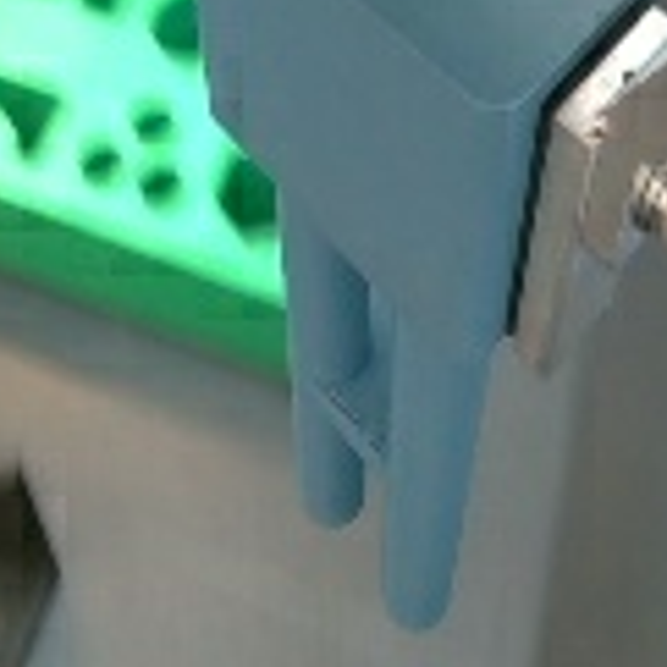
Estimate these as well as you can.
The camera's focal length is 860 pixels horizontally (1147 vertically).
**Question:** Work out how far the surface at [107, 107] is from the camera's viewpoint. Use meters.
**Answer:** ~0.441 meters

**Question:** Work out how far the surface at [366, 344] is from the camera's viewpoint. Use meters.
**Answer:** ~0.203 meters

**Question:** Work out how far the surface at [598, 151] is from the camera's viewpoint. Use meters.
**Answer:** ~0.112 meters

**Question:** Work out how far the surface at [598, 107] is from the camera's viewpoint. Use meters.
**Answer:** ~0.112 meters

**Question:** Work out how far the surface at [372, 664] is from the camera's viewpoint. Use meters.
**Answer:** ~0.371 meters

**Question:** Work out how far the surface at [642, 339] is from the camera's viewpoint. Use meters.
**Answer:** ~0.418 meters

